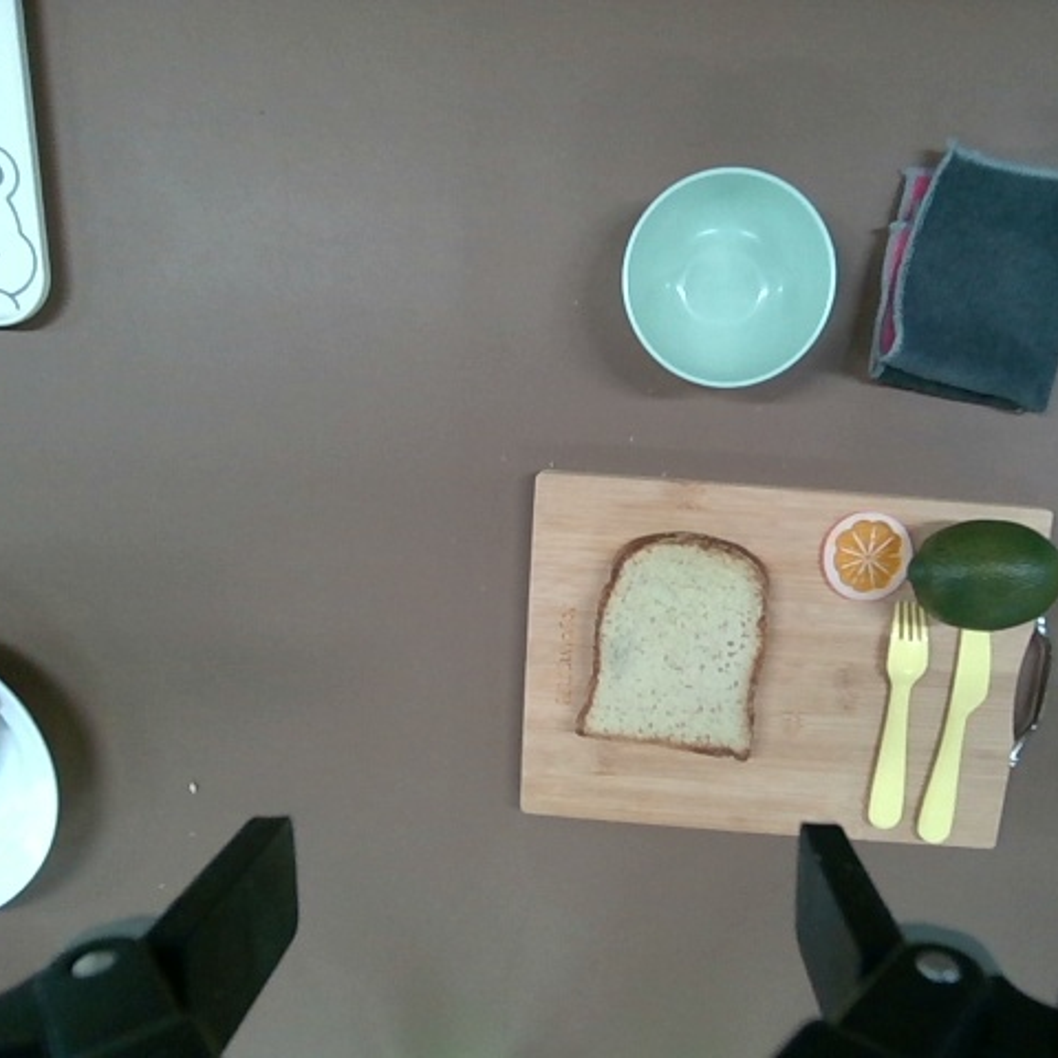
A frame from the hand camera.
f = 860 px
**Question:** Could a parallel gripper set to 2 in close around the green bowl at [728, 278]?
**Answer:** No.

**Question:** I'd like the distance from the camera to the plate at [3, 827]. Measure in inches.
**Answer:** Around 23.6 in.

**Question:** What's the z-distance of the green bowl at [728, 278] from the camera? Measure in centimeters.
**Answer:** Around 51.7 cm.

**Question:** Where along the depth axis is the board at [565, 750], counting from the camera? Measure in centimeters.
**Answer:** Around 57.9 cm.

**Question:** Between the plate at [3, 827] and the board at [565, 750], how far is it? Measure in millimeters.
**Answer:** Around 406 mm.

